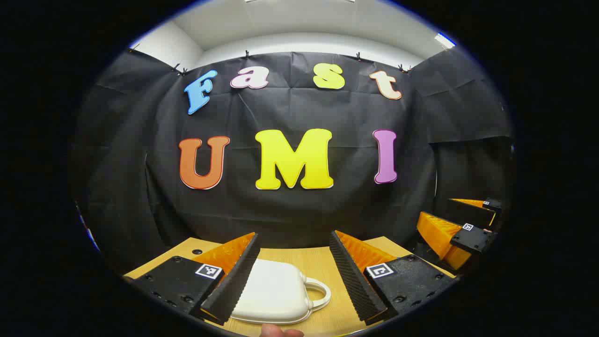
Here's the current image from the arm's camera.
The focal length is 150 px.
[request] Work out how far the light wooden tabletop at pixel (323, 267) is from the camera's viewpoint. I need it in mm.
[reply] about 457 mm
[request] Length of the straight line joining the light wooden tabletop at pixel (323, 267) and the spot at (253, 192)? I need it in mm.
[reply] about 467 mm
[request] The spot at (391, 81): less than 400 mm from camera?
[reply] no
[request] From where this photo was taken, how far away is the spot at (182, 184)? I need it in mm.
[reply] about 605 mm
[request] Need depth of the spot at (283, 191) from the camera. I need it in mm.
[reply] about 634 mm
